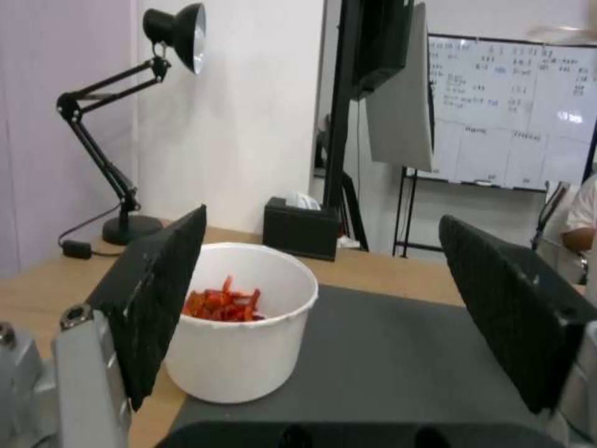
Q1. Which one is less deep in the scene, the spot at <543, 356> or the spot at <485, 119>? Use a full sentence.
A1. Of the spot at <543, 356> and the spot at <485, 119>, the shallower in depth is the spot at <543, 356>.

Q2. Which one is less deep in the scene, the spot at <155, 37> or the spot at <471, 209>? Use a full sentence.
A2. Of the spot at <155, 37> and the spot at <471, 209>, the shallower in depth is the spot at <155, 37>.

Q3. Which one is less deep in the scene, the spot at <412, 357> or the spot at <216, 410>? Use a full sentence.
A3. Of the spot at <412, 357> and the spot at <216, 410>, the shallower in depth is the spot at <216, 410>.

